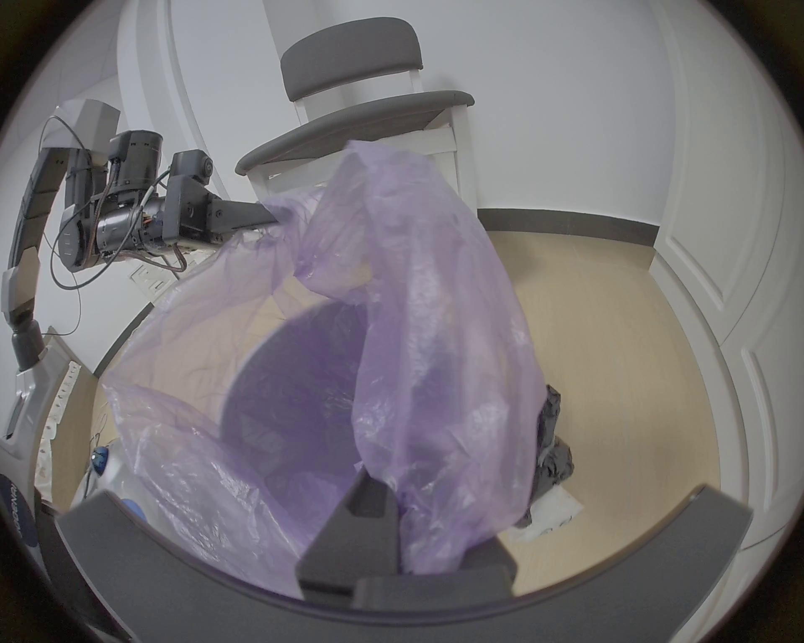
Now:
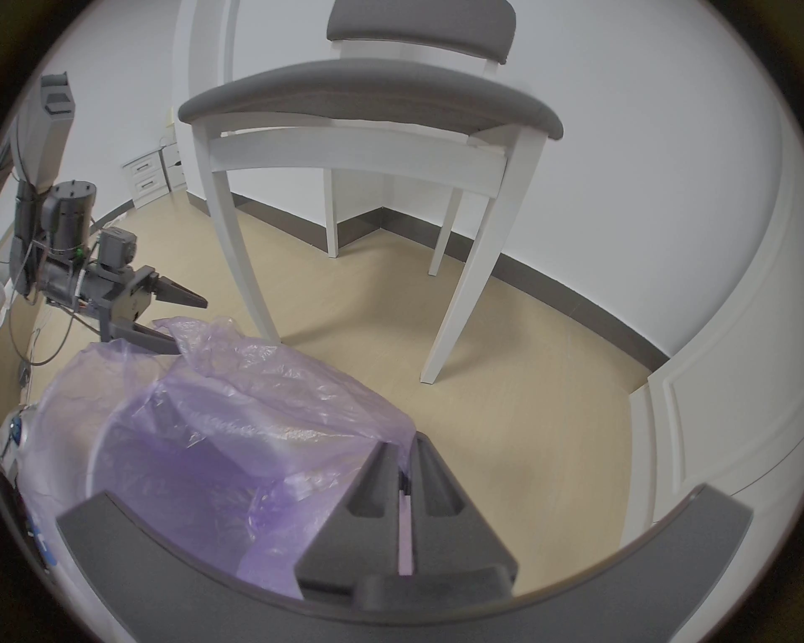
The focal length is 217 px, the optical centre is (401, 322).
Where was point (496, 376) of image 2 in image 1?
[526, 292]
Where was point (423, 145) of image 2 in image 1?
[405, 140]
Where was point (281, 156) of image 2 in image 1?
[324, 176]
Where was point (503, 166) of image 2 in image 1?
[452, 133]
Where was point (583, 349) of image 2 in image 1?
[590, 252]
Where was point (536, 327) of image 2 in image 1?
[542, 251]
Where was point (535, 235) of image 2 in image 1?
[507, 182]
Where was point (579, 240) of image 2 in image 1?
[541, 169]
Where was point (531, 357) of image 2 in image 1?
[548, 271]
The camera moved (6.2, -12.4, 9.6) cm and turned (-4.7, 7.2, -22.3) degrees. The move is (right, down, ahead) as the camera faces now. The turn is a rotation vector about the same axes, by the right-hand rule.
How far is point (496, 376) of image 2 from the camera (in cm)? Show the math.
In image 1: (526, 292)
Lens distortion: too large to triangulate
Estimated depth ≈ 45.4 cm
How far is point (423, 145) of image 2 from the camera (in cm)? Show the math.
In image 1: (405, 140)
Lens distortion: too large to triangulate
Estimated depth ≈ 14.9 cm
